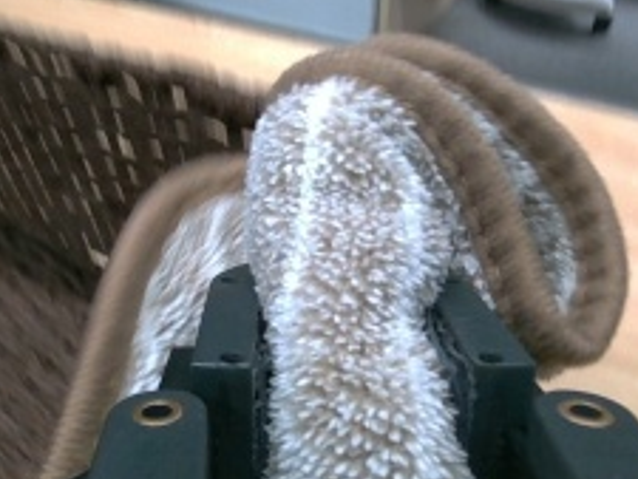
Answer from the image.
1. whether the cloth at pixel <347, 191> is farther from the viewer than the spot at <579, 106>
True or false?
False
